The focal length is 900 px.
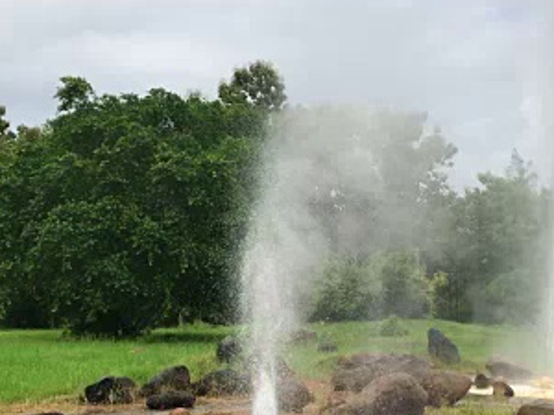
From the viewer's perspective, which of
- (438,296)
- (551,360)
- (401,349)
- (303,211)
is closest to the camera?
(551,360)

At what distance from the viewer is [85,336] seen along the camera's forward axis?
31148 mm

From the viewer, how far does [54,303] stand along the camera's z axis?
3042cm

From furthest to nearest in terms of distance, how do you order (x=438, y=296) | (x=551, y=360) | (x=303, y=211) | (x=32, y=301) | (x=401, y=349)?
1. (x=438, y=296)
2. (x=32, y=301)
3. (x=303, y=211)
4. (x=401, y=349)
5. (x=551, y=360)

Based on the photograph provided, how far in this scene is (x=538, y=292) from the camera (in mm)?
40456

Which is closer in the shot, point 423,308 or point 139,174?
point 139,174

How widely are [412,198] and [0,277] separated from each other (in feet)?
66.5

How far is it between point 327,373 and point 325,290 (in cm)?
1729

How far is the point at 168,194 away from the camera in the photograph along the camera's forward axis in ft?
99.1

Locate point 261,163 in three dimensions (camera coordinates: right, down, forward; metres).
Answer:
(-0.53, -1.52, 31.36)

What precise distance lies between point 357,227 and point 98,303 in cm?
1260

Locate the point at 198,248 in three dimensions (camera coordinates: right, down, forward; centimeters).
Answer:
(-253, 133, 2949)

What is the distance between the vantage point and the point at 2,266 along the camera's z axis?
30881 mm

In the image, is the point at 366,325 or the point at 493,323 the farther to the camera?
the point at 493,323

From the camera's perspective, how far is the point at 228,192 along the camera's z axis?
29812 millimetres

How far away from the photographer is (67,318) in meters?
32.0

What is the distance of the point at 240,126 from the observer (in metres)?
35.4

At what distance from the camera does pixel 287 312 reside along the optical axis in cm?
3175

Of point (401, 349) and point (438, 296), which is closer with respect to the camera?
point (401, 349)

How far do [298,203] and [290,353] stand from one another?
7.28 m

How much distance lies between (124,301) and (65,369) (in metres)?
10.6

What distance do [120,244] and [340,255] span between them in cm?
1048

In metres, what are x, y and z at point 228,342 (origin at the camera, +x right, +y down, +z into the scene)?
(-1.15, 3.20, 21.36)
